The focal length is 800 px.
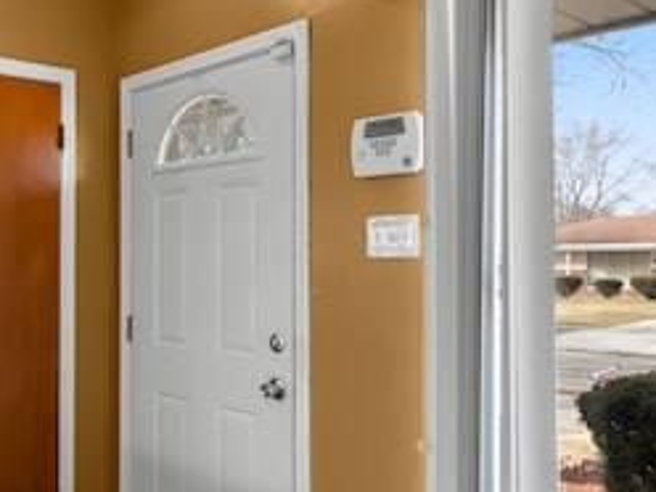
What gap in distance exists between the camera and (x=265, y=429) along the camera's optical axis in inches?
117

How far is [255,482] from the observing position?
9.85ft

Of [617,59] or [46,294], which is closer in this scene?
[617,59]

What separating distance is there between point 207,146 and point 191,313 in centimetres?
69

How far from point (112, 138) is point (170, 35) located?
550 millimetres

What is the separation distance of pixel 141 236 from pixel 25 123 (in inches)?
28.2

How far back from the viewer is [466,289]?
91.3 inches

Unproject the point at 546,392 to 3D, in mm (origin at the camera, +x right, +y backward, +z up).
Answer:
(530, -2266, -381)

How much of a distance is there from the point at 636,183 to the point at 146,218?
76.1 inches

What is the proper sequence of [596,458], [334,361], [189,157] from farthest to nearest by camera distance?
1. [189,157]
2. [334,361]
3. [596,458]

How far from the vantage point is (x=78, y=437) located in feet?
11.2

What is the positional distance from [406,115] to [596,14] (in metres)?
0.54

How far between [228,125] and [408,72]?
85 cm

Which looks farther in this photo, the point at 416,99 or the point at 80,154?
the point at 80,154

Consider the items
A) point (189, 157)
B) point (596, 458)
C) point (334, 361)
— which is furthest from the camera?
point (189, 157)

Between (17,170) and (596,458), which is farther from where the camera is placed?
(17,170)

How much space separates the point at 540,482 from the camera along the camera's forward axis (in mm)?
2253

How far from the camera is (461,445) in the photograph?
2327 millimetres

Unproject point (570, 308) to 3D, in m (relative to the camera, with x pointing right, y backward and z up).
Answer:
(0.61, -2.38, -0.17)

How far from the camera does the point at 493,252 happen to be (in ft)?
7.50

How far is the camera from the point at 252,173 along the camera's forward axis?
3.05m

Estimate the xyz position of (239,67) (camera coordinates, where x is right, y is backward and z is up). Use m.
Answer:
(-0.35, -3.09, 0.69)

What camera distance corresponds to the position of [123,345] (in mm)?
3547
